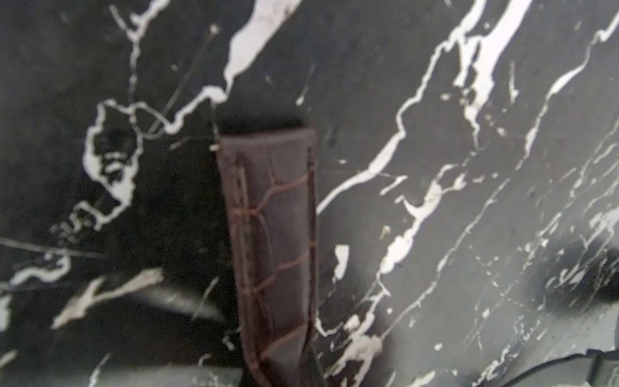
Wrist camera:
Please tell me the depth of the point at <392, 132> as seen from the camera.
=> Approximately 0.082 m.
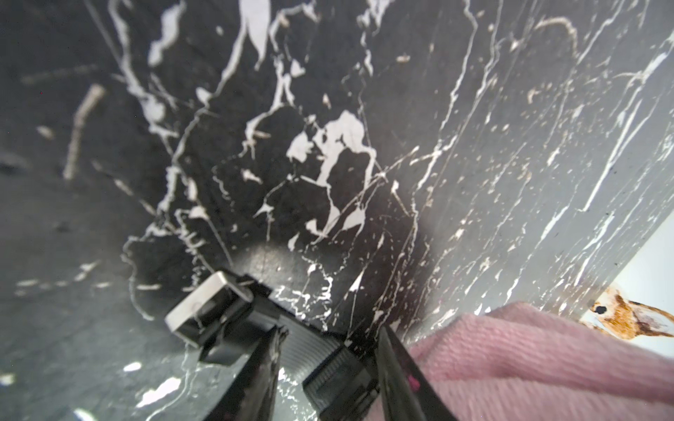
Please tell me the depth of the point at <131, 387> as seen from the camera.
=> Approximately 0.076 m.
